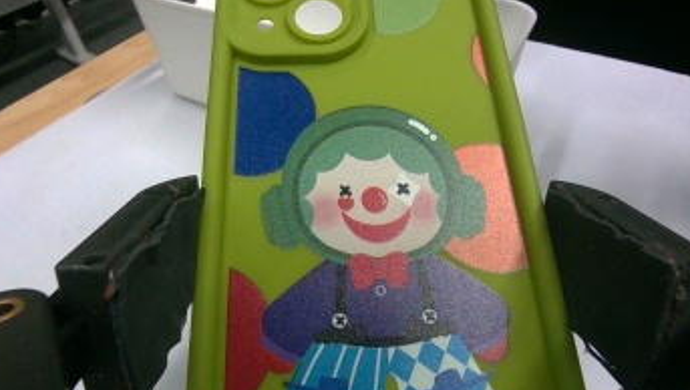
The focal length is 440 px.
Q1. the depth at the case at (377, 200)? Report lengths in millimeters.
A1. 88 mm

Q2. Determine whether the surface at (658, 187) is positioned farther from the camera than the surface at (644, 290).
A2. yes

Q3. What's the spatial distance between the case at (377, 200) and the surface at (71, 65)? Report lengths in millimeters.
A3. 1936 mm

